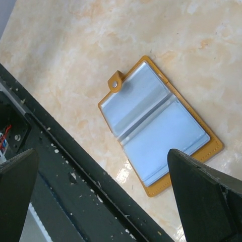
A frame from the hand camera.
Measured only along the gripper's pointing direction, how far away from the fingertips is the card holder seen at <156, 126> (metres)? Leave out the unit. 0.088
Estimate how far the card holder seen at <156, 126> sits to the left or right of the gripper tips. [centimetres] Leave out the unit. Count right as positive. +6.3
